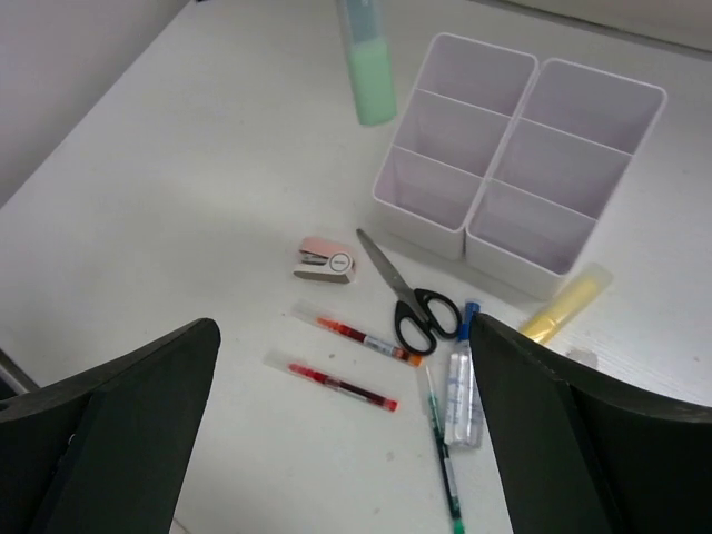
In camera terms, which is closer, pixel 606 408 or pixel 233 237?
pixel 606 408

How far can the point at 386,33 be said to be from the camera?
591mm

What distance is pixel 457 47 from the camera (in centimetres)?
39.2

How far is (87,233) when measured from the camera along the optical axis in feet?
1.85

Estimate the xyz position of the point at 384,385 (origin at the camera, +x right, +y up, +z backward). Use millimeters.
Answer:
(25, -110, -419)

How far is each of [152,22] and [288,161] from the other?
0.41m

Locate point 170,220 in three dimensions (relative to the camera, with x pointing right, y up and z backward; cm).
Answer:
(-23.3, 6.1, -54.4)

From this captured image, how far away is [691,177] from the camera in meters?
0.44

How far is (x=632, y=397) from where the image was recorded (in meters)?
0.08

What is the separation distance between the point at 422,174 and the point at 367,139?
0.449 feet

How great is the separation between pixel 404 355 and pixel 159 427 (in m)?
0.33

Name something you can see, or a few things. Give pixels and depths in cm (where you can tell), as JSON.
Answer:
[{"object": "containers", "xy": [579, 250], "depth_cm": 36.1}, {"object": "blue-capped bottle", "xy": [462, 384], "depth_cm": 39.7}, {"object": "green bar", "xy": [367, 61]}, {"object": "yellow bar", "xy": [567, 306], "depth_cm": 40.4}, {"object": "dark pen", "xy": [444, 456], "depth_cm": 38.0}]

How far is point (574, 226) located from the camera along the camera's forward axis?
364 millimetres

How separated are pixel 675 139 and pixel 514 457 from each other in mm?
489

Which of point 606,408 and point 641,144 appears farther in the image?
point 641,144

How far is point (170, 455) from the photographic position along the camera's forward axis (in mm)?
112

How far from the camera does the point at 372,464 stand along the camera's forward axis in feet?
1.30

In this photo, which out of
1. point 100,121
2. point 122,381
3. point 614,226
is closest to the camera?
point 122,381
